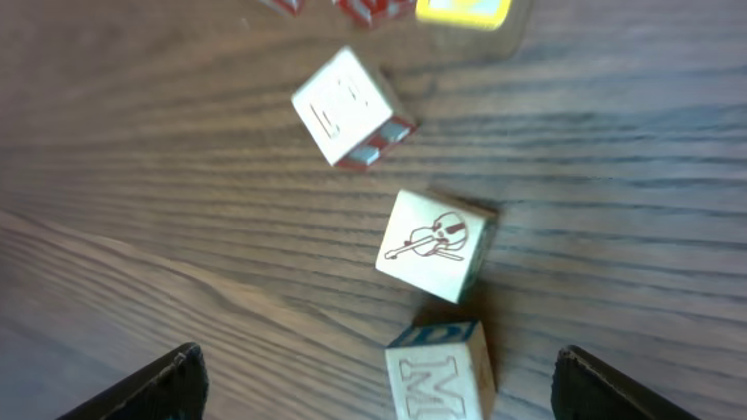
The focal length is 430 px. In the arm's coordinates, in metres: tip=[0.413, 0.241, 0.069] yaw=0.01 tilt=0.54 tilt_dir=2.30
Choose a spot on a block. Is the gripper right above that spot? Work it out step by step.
Block: pixel (443, 381)
Going straight down, the gripper lands at: (449, 296)
Gap right in the picture ~ 0.005 m
Gap up in the picture ~ -0.021 m
Picture right, in the arm's axes = (cos(yaw), sin(yaw)) = (cos(0.01), sin(0.01)) = (1.000, 0.010)
Picture up, in the arm's axes = (-sin(yaw), cos(yaw)) = (-0.010, 1.000)
Move = gap right * picture right + gap up * picture up = 0.005 * (1.000, 0.010) + (-0.021) * (-0.010, 1.000) = (0.005, -0.021) m
Goal = tip + move = (0.413, 0.241) + (0.005, -0.021) = (0.418, 0.220) m
Distance to move = sqrt(0.005**2 + (-0.021)**2) = 0.022 m
Lined up (within 0.02 m)? 0.022 >= 0.02, so no
